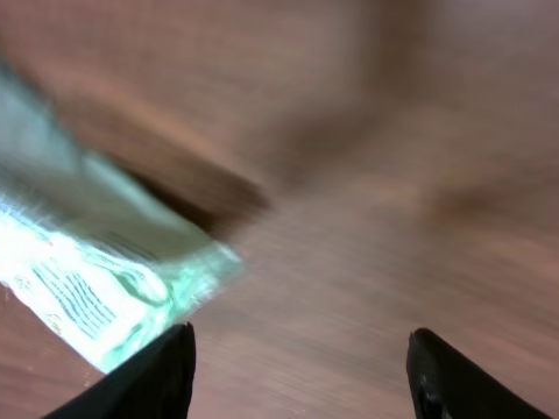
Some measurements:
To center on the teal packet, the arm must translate left.
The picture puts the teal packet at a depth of 143 mm.
